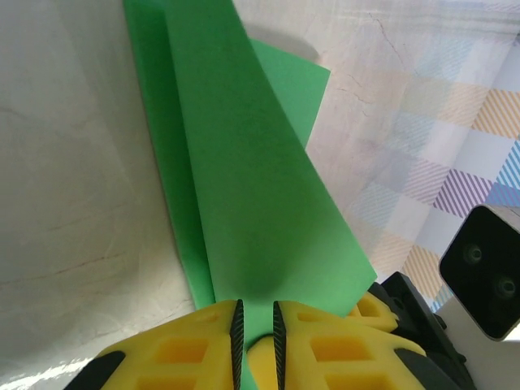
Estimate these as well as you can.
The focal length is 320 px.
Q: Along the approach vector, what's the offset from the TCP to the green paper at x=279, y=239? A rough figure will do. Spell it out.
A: one centimetre
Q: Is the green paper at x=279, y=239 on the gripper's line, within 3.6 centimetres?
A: yes
